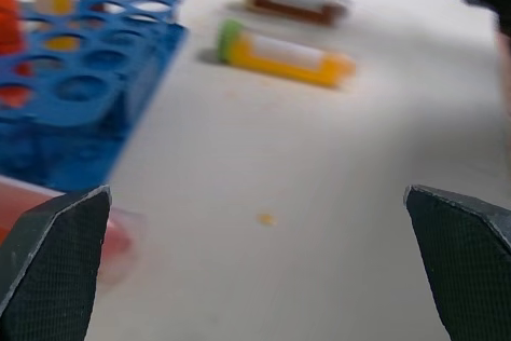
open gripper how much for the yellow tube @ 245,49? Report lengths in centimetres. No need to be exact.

3

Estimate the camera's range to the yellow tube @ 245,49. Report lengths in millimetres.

347

